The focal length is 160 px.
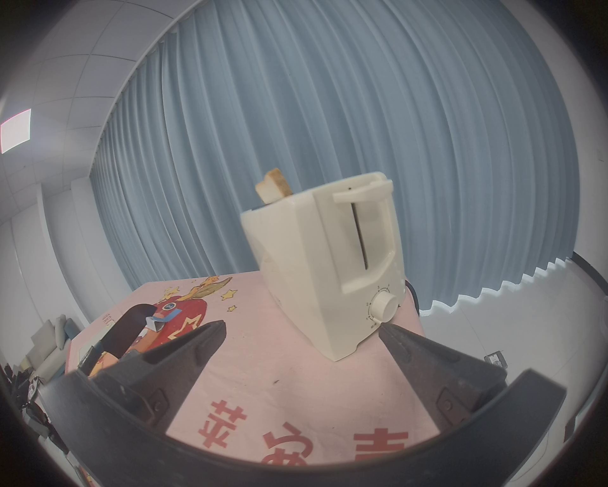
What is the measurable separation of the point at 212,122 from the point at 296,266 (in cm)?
107.2

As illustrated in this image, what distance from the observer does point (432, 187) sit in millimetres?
626

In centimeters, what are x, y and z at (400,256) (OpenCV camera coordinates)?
(10.4, 1.5, 16.1)

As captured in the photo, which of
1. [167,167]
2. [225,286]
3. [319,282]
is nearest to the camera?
[319,282]

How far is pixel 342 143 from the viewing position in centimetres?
66.0

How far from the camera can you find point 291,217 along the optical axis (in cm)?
10.8

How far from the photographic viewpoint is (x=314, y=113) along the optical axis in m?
0.63

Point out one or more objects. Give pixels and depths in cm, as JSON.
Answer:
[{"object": "lever", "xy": [361, 189], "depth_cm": 10.3}, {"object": "bread", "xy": [273, 185], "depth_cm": 16.0}, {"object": "toaster", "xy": [323, 273], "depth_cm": 11.7}, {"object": "knob", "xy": [383, 305], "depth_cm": 13.5}]

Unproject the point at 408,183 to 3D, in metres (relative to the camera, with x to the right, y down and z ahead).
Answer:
(0.483, -0.276, 0.656)

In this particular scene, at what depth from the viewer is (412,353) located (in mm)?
63

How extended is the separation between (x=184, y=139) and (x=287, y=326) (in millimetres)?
1303

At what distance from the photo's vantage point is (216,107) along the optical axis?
711 mm

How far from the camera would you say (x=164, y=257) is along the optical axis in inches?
54.41

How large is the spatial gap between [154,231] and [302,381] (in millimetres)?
1888

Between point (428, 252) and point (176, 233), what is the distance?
71.03 inches

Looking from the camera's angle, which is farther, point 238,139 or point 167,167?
point 167,167

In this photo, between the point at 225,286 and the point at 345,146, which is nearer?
the point at 225,286

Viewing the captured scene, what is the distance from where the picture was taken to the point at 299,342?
0.593ft
